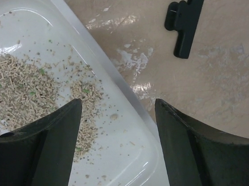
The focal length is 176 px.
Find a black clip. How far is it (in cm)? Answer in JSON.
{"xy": [187, 17], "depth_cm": 22.4}
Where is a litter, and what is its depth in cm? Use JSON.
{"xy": [14, 88], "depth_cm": 22.3}
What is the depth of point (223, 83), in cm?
27.0
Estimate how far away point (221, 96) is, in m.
0.275
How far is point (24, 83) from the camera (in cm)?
22.4
